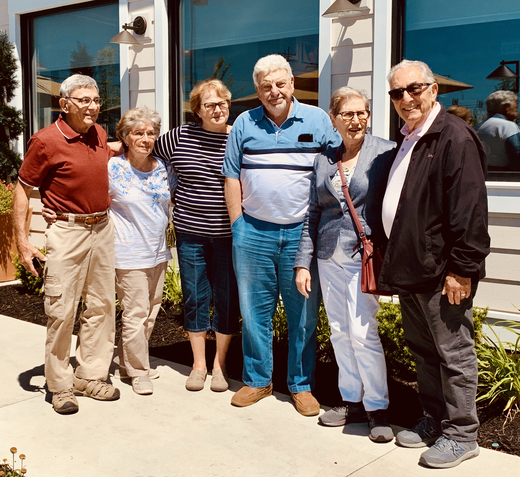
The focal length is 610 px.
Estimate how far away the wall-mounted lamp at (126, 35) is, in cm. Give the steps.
Endpoints: (109, 41), (145, 19)
Real span: about 44.7 cm
Span in pixels = sqrt((145 - 109)^2 + (41 - 19)^2) = 42 px
Distance = focal length * real span / span in pixels = 610 * 44.7 / 42 = 649.2 cm
